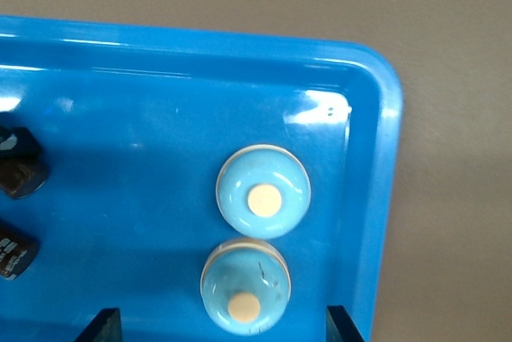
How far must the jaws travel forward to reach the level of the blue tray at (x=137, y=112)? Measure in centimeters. About 9.0 cm, forward only.
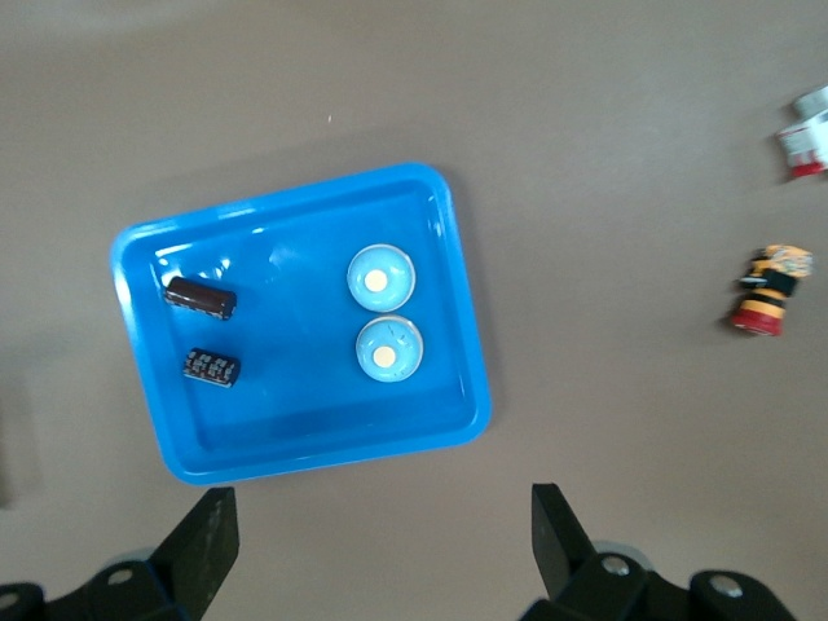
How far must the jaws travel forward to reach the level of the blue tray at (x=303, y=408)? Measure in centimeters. About 33.9 cm, forward only.
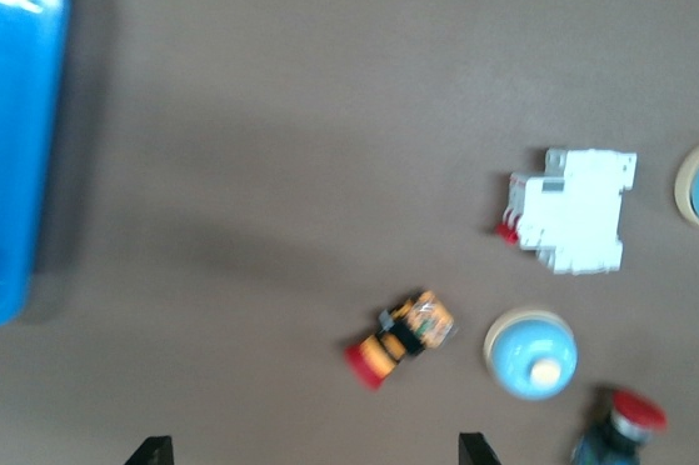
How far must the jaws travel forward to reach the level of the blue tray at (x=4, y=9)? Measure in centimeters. About 17.1 cm, forward only.
